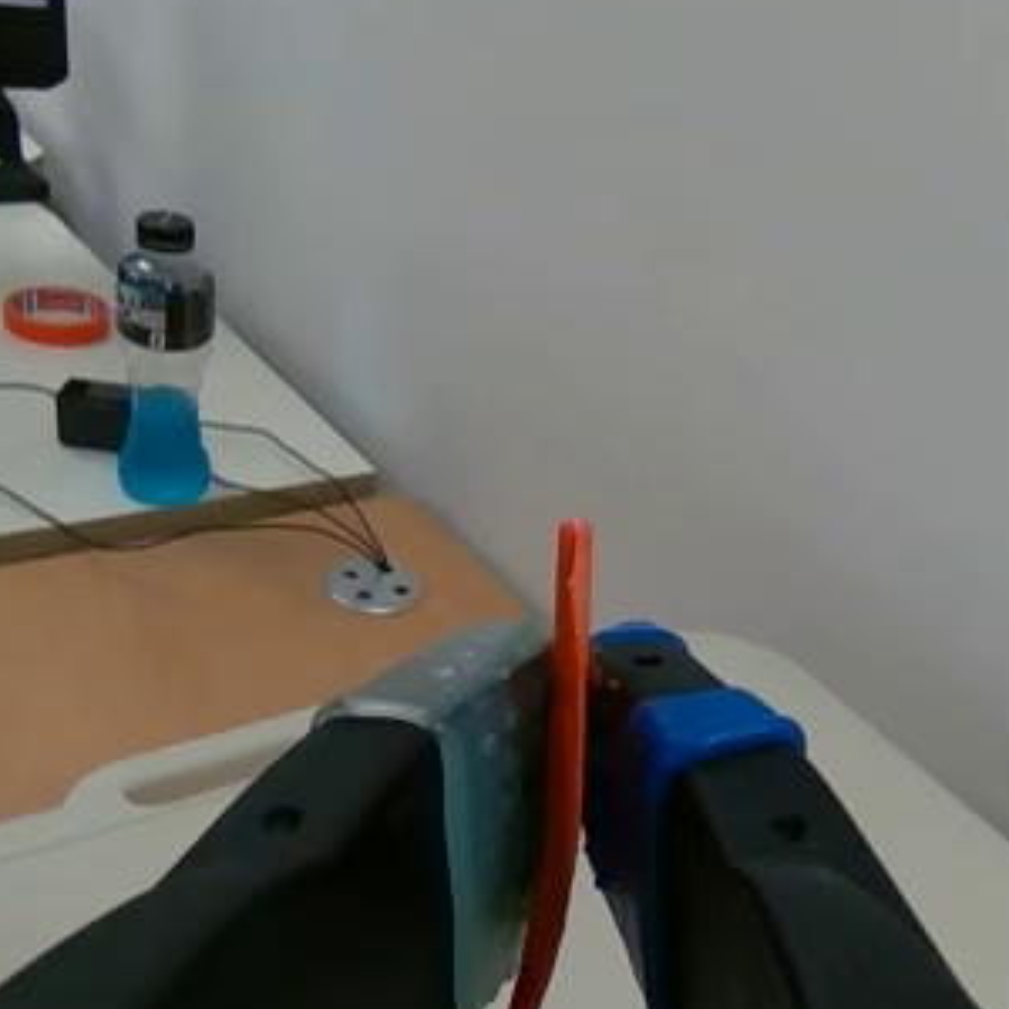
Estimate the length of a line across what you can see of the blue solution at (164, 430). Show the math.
Real span ≈ 9.3 cm
Edge pixels: (164, 388), (164, 506)
Span in the image = 506 - 388 = 118 px
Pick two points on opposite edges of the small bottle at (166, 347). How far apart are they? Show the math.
Real span ≈ 22.8 cm
Edge pixels: (166, 213), (166, 506)
Span in the image = 506 - 213 = 293 px
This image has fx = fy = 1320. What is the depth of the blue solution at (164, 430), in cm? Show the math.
Distance = focal length * real span / span in the image = 1320 * 9.3 / 118 = 104.0 cm
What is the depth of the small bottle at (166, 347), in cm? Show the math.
Distance = focal length * real span / span in the image = 1320 * 22.8 / 293 = 102.7 cm
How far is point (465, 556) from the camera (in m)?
1.087
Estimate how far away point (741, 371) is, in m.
0.827
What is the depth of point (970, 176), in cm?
67.4
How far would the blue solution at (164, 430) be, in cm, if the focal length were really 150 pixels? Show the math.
Distance = focal length * real span / span in the image = 150 * 9.3 / 118 = 11.8 cm
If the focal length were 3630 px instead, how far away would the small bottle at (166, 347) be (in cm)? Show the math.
Distance = focal length * real span / span in the image = 3630 * 22.8 / 293 = 282.5 cm
